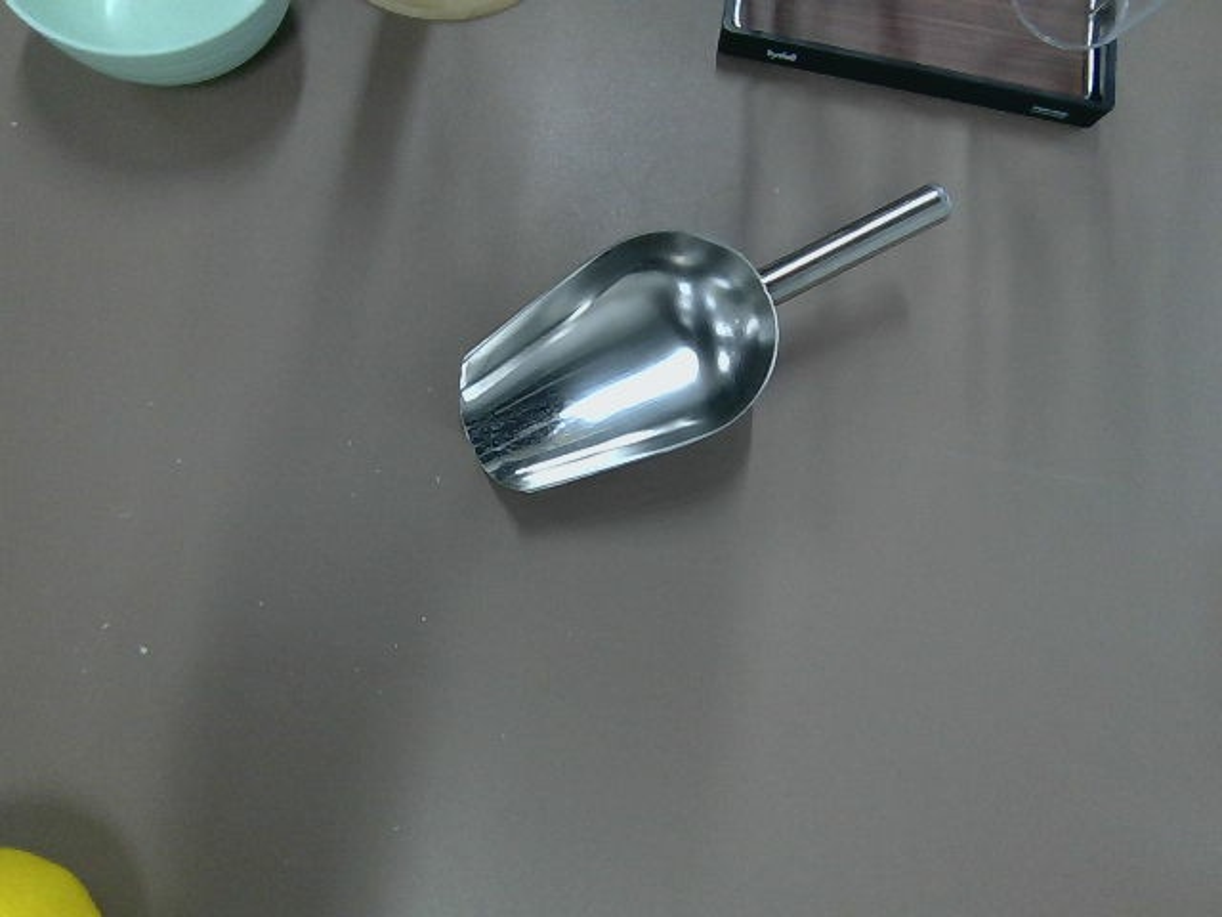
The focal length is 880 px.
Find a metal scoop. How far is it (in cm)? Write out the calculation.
Pixel: (634, 362)
Edges: (678, 234), (742, 412)
Size in pixels = √((742 - 678)² + (412 - 234)²) = 189 px
True size ≈ 8.6 cm
Depth = focal length × true size / size in pixels = 880 × 8.6 / 189 = 40.0 cm
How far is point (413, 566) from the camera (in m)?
0.393
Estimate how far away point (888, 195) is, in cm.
45.5
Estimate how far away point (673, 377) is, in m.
0.398
